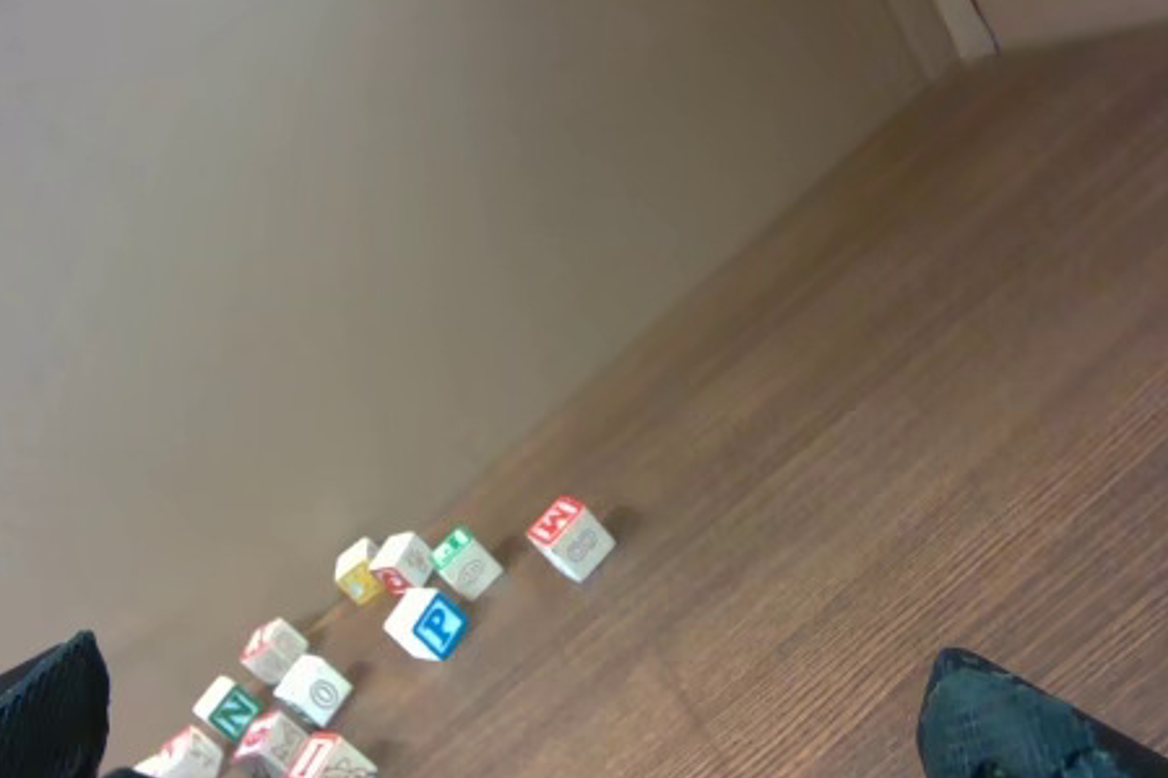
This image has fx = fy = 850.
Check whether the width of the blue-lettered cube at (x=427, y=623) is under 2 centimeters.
No.
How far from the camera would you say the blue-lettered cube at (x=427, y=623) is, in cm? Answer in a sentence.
Along the camera's viewing axis, the blue-lettered cube at (x=427, y=623) is 48.9 centimeters out.
